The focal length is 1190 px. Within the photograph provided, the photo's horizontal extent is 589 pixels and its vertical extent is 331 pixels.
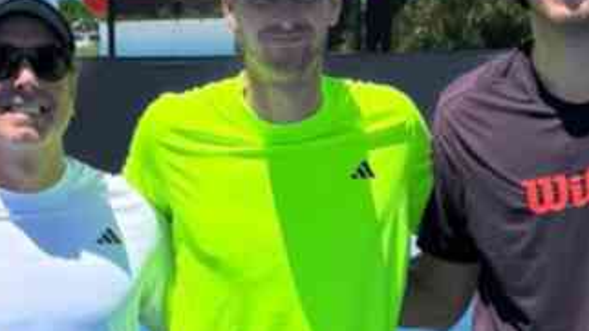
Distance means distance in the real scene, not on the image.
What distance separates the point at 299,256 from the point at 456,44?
12.5m

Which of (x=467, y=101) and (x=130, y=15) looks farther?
(x=130, y=15)

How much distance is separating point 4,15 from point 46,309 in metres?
0.64

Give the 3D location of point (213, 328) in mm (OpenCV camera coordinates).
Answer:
(-179, 359, 2623)

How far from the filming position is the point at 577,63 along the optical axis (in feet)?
8.66

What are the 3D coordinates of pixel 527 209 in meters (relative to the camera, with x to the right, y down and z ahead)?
(0.51, 0.10, 2.59)

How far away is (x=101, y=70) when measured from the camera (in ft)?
39.3

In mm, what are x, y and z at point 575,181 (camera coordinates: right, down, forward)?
(602, 36, 2560)

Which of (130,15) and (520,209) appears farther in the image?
(130,15)

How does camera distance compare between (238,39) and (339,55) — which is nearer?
(238,39)

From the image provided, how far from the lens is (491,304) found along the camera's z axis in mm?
2700

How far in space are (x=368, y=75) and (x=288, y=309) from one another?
914 cm

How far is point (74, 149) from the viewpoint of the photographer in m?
12.1

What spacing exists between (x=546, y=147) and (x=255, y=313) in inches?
28.7

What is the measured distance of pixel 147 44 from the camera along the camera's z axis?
13496mm

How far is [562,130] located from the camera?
8.56 ft

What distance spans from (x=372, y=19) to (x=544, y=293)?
1022cm

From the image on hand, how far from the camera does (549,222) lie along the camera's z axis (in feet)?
8.42

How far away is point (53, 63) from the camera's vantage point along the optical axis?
2.56m

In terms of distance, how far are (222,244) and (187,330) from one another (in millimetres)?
212

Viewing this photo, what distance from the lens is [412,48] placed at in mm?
14913
